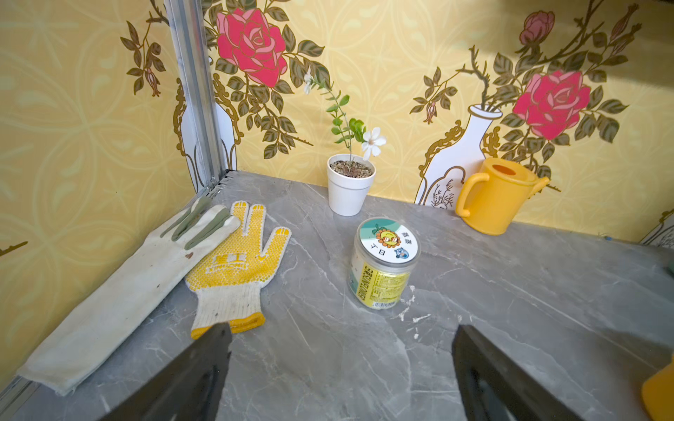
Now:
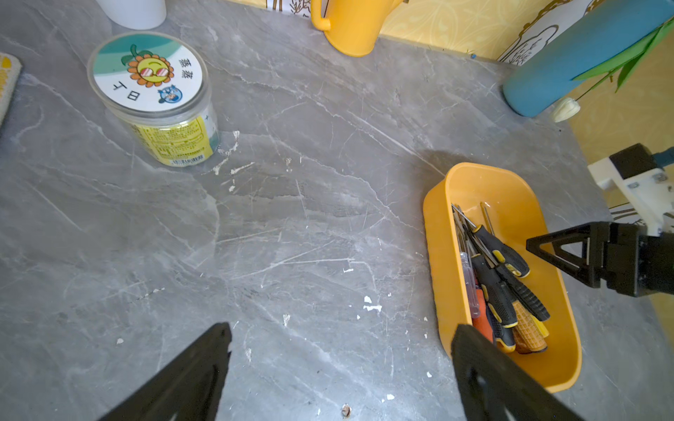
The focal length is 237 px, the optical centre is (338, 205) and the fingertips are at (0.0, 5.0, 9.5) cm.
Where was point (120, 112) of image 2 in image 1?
[373, 262]
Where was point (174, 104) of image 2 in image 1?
[404, 259]
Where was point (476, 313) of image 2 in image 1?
out of view
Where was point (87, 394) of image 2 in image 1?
out of view
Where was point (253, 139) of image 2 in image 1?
[425, 294]
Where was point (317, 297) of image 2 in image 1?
out of view
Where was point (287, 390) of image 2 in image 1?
out of view
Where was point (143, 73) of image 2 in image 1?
[384, 239]
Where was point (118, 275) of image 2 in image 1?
[334, 403]
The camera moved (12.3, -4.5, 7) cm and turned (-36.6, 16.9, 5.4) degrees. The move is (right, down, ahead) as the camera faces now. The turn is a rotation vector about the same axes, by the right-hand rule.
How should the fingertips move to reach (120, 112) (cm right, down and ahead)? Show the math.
In image 1: (373, 262)
Lens distortion: small
With the camera's turn undone = (373, 262) rotated by (36.6, -16.9, -5.4) degrees = (298, 103)
Shift in x = 298 - 120 = 178 px
Pixels from centre = 298 - 338 = -40 px
Depth = (focal length * move right - pixels from centre * move ahead) / shift = (237 * 12.3 - (-40) * 7) / 178 = (2915.1 - (-280)) / 178 = 3195.1 / 178 = 17.9 cm
Right of the camera ~ -16.6 cm
Down from the camera ~ -6.6 cm
From the fingertips = (right, down, depth) - fingertips = (-16.6, -6.6, 17.9) - (0.0, 5.0, 9.5) = (-16.6, -11.6, 8.4) cm
Would the fingertips close on that exact spot? no
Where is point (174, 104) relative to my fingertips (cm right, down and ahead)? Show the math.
In image 1: (404, 259)
Lens distortion: small
With the camera's turn undone = (404, 259) rotated by (36.6, -16.9, -5.4) degrees = (329, 97)
Shift in x = 329 - 174 = 155 px
Pixels from centre = 329 - 338 = -9 px
Depth = (focal length * move right - pixels from centre * move ahead) / shift = (237 * 12.3 - (-9) * 7) / 155 = (2915.1 - (-63)) / 155 = 2978.1 / 155 = 19.2 cm
Right of the camera ~ -13.4 cm
Down from the camera ~ -7.7 cm
From the fingertips = (right, down, depth) - fingertips = (-13.4, -7.7, 19.2) - (0.0, 5.0, 9.5) = (-13.4, -12.7, 9.7) cm
Would the fingertips close on that exact spot? no
